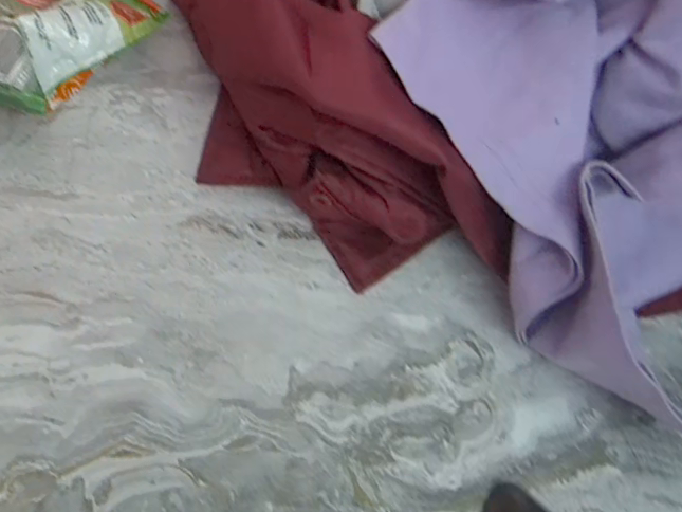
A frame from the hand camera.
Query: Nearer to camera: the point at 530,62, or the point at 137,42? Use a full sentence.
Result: Out of the point at 530,62 and the point at 137,42, closest to the camera is the point at 530,62.
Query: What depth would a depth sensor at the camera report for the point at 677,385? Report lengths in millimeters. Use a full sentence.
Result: The z-distance from the camera to the point at 677,385 is 409 mm.
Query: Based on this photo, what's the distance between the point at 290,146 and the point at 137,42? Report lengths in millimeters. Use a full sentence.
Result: The point at 137,42 lies at a distance from the point at 290,146 of about 138 mm.
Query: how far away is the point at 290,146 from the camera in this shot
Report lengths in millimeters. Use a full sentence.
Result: The z-distance from the camera to the point at 290,146 is 374 mm.
